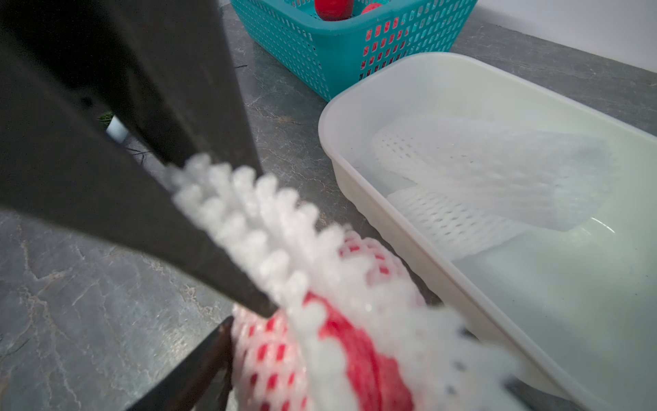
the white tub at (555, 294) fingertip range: 17 centimeters.
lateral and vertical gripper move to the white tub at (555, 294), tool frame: Right by 16 centimeters, down by 4 centimeters.
